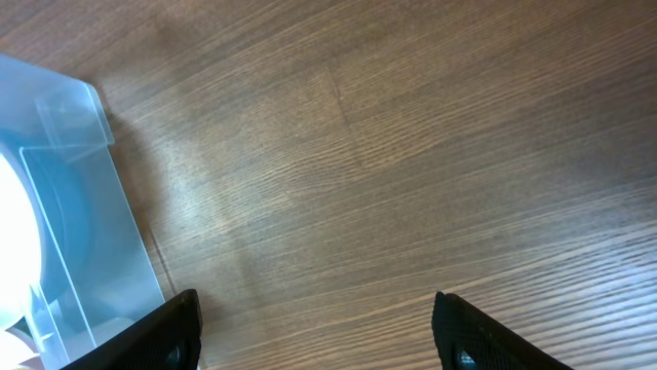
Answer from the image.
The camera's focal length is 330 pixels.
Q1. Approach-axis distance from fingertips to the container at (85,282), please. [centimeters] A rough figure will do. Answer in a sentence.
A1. Measured along the approach axis, the fingertips are short of the container at (85,282) by 12 centimeters.

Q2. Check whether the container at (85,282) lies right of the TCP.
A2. nope

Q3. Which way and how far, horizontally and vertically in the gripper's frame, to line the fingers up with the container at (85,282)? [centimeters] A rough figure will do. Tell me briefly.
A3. It's 18 centimeters left and 10 centimeters down.

